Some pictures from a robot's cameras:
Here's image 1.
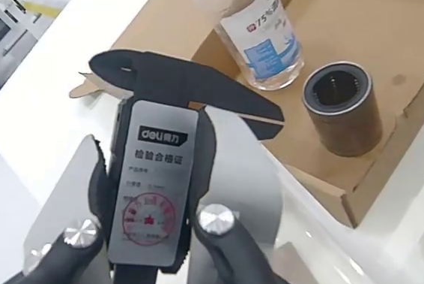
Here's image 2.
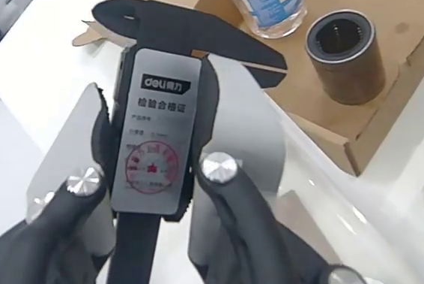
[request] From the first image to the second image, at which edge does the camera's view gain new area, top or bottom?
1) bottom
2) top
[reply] 1
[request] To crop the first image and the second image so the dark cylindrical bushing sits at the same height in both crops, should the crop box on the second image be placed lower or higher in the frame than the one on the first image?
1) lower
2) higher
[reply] 2
